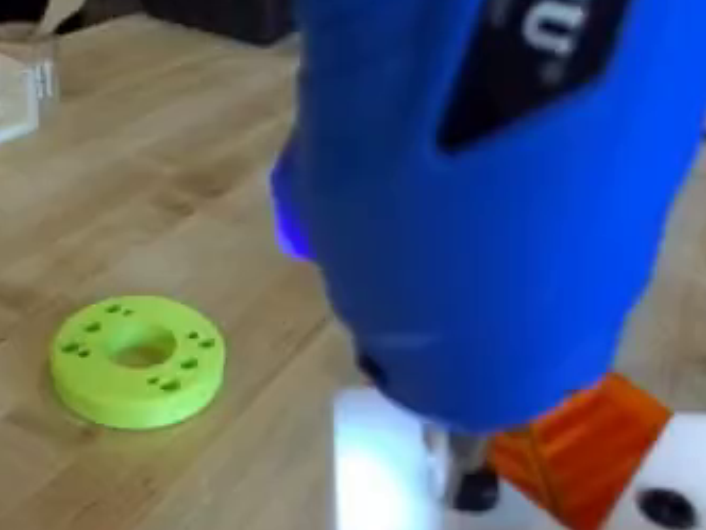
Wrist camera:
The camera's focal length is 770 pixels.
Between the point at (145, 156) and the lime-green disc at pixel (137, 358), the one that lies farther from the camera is the point at (145, 156).
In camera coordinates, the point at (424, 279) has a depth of 9.8 cm.
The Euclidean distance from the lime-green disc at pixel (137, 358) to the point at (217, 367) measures 4.8 cm.
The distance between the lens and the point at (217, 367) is 39.8 cm.
